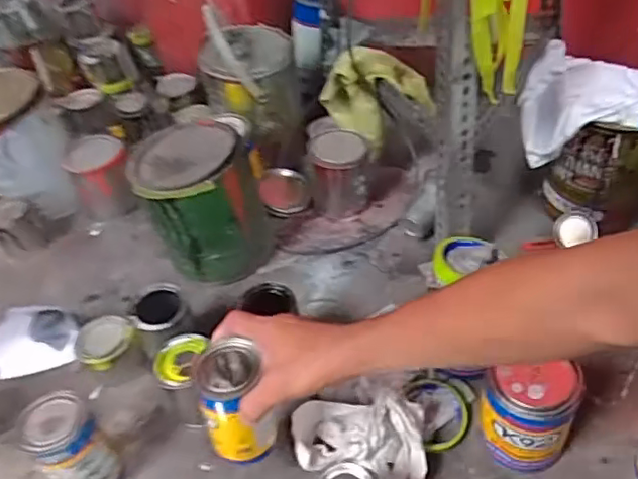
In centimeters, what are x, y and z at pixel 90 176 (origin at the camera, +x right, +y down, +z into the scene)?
(-38.5, -10.8, 107.5)

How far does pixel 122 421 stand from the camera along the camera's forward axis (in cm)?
84.3

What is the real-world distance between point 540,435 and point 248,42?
0.827 metres

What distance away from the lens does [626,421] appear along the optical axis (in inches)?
27.76

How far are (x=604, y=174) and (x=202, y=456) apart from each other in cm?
68.9

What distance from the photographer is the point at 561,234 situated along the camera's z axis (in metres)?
0.952

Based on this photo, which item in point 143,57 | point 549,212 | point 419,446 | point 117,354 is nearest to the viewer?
point 419,446

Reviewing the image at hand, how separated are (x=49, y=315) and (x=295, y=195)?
1.470 ft

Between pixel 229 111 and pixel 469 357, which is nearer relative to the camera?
pixel 469 357

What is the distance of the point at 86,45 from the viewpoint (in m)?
1.376

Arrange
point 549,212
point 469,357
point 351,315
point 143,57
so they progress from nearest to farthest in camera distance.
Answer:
point 469,357
point 351,315
point 549,212
point 143,57

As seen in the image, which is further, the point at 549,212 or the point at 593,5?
the point at 593,5

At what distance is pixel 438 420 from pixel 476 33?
47.3cm

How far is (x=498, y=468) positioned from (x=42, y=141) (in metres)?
0.860

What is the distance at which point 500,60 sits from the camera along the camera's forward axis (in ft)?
2.330

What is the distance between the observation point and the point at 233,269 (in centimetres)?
95.9

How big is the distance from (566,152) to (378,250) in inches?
13.27

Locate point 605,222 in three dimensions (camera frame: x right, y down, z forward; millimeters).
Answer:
(474, -28, 944)

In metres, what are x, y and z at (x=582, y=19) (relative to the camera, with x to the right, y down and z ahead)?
(0.527, -0.439, 1.145)

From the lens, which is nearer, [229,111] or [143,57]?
[229,111]

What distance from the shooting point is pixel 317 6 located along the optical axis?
1.151 meters

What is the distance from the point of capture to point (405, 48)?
109.6 centimetres

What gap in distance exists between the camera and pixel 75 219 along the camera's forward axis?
4.059ft
